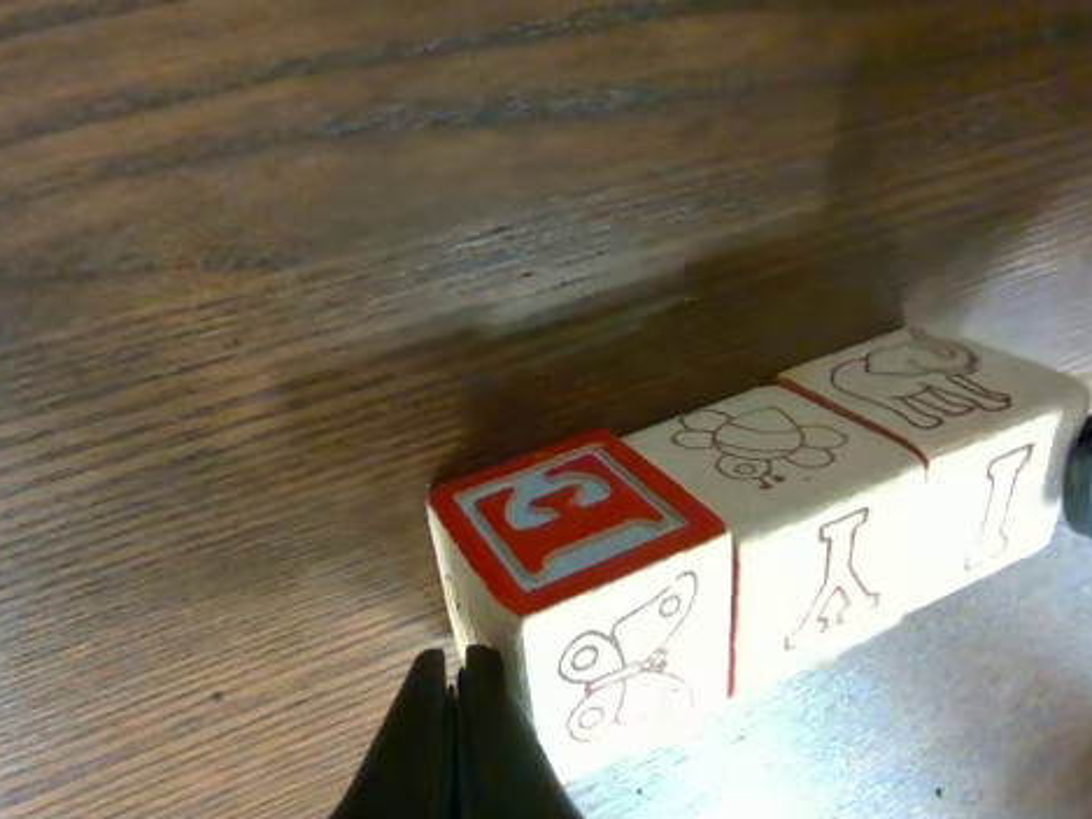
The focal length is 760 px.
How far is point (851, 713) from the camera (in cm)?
17.9
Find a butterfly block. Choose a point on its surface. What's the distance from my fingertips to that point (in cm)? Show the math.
Where the fingertips would meet: pixel (456, 688), depth ≈ 9.5 cm
Butterfly block: pixel (583, 550), depth ≈ 9.1 cm
Ahead = object depth - fingertip depth = 9.1 - 9.5 = -0.4 cm
Right of the fingertips ≈ 1.5 cm
Down from the fingertips ≈ -1.8 cm
Distance = sqrt(ahead^2 + right^2 + down^2) = sqrt((-0.4)^2 + 1.5^2 + (-1.8)^2) = 2.4 cm
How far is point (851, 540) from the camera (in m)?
0.098
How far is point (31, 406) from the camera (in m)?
0.085
